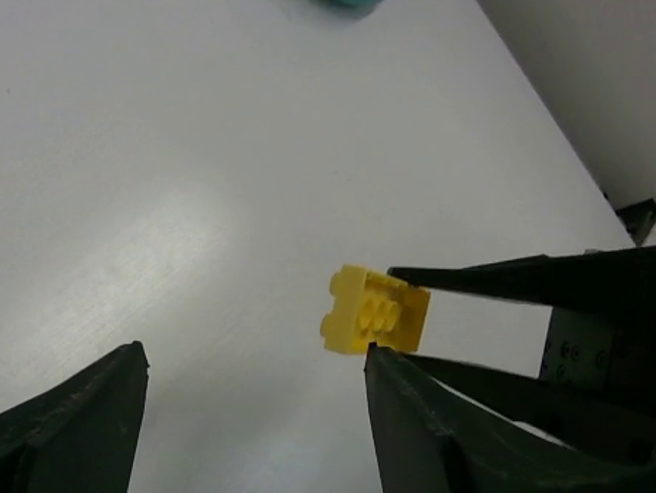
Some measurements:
| depth diff the surface at 365,97 - the surface at 187,192 (centimeters) | 13.7 |
| larger camera distance the surface at 219,345 or the yellow plate at pixel 376,313 | surface at 219,345 |
| measured depth of the surface at 583,379 (centimeters) | 23.2 |
| nearest to cam (the surface at 525,12|the surface at 48,100) | surface at 48,100 |
| the surface at 133,302 camera range (centimeters) | 38.7 |
| d(the yellow plate at pixel 376,313, the surface at 187,192) (centimeters) | 26.1 |
